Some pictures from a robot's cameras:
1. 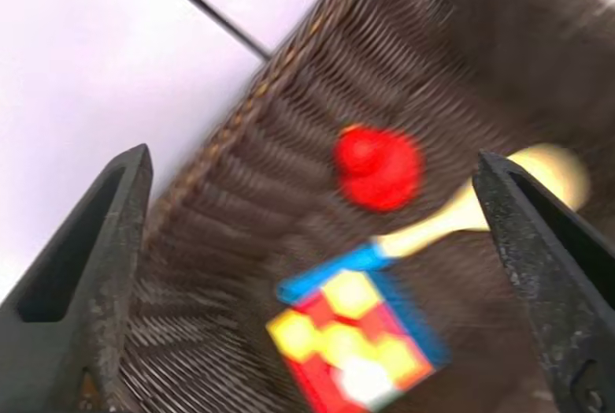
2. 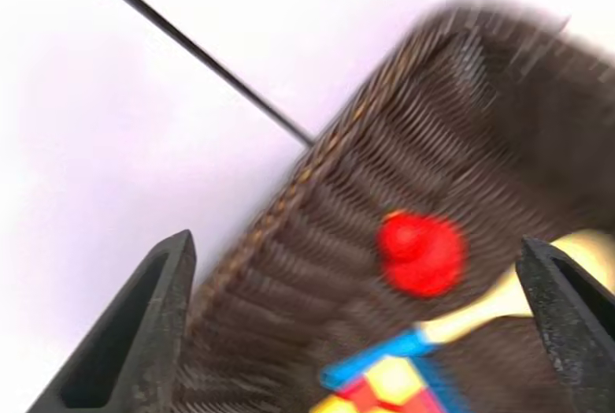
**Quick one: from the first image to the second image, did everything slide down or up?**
down

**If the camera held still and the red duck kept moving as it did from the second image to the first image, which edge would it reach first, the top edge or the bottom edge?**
the top edge

